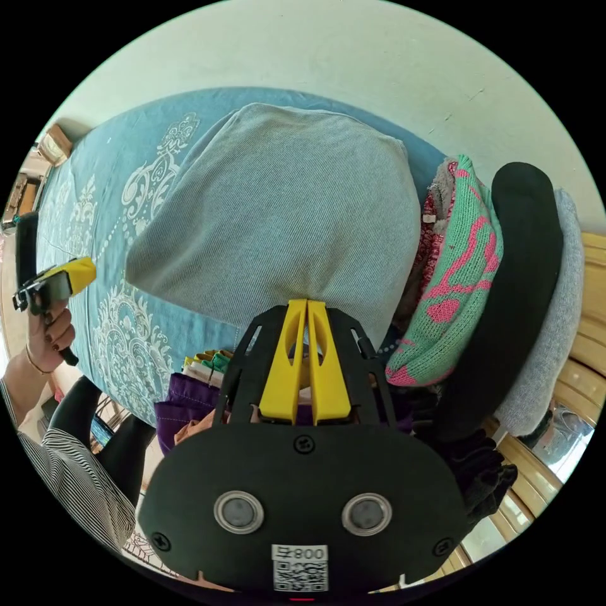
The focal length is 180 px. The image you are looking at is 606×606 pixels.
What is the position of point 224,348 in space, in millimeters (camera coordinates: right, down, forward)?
(-168, 85, 337)

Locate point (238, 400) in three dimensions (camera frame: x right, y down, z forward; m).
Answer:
(-0.026, 0.036, 0.061)

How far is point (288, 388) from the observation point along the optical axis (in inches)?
2.64

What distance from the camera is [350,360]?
0.079 m

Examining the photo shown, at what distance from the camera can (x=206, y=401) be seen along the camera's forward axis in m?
0.191

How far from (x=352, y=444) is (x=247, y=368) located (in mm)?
52

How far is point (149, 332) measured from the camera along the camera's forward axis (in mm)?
340

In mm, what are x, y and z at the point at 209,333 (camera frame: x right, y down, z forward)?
(-202, 54, 337)

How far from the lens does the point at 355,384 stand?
0.068m

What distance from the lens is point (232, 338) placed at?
0.334m

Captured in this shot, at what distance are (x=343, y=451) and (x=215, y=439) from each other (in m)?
0.040

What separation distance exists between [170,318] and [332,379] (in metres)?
0.420

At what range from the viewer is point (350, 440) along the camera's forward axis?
1.75 inches

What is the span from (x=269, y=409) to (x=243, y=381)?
1.7 centimetres

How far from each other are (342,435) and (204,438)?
0.044 m

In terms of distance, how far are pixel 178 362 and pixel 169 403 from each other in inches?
8.44

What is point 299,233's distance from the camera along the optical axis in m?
0.111

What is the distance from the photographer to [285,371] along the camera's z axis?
0.073 meters
